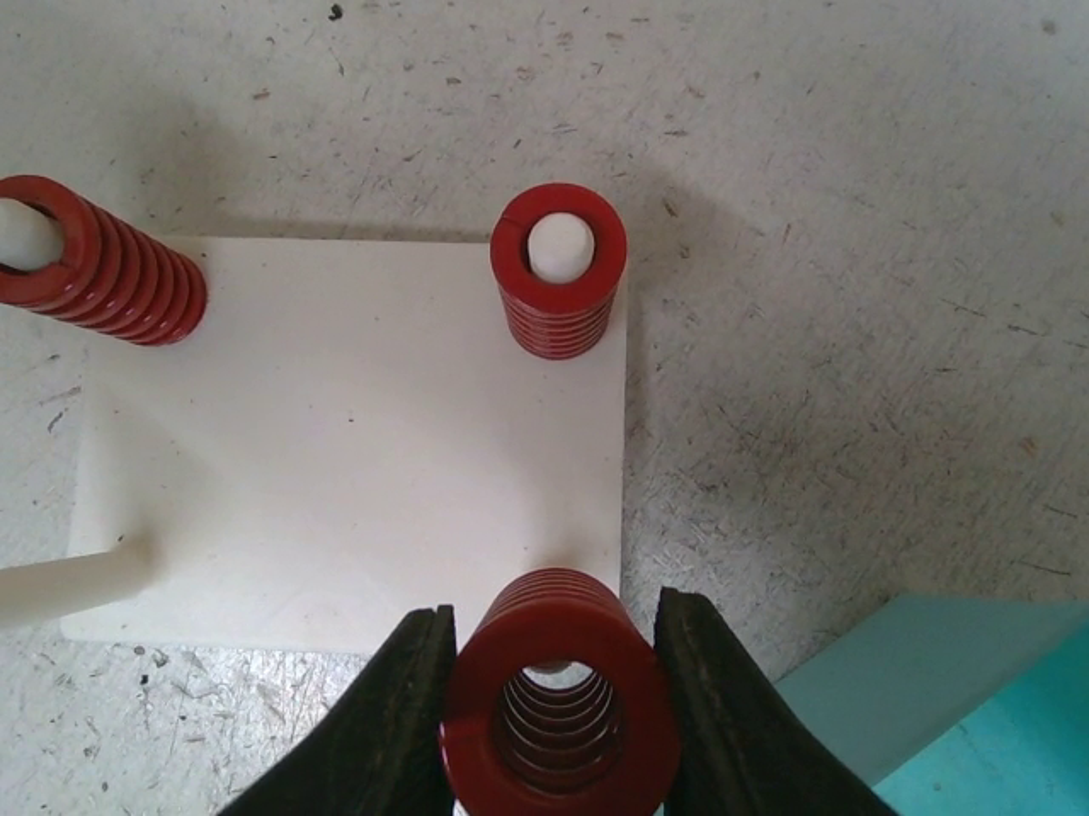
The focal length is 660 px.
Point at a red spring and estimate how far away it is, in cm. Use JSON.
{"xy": [119, 284], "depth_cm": 15.9}
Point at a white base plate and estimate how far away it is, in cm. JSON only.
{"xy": [349, 458], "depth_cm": 18.8}
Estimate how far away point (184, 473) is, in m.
0.189
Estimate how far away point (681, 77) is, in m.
0.214
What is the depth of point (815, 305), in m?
0.205
